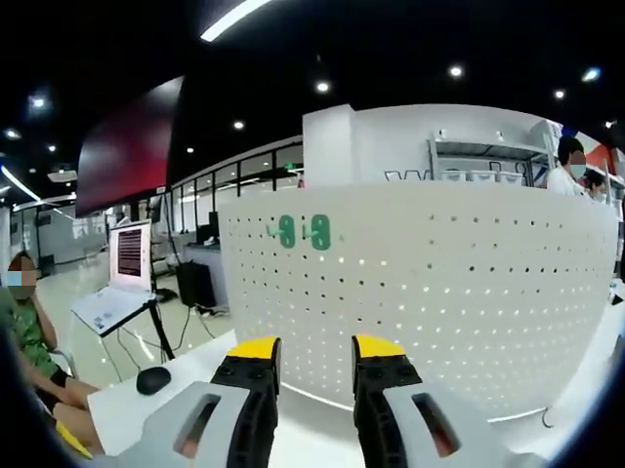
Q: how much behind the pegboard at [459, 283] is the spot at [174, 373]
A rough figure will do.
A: 14 cm, approximately.
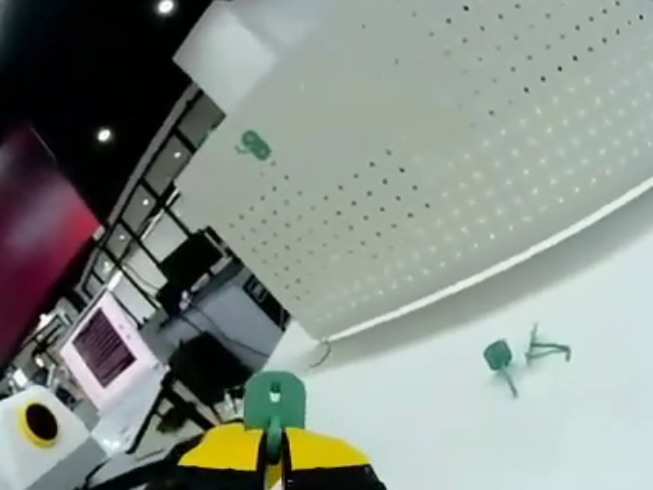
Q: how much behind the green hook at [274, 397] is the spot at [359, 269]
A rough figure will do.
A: 36 cm, approximately.
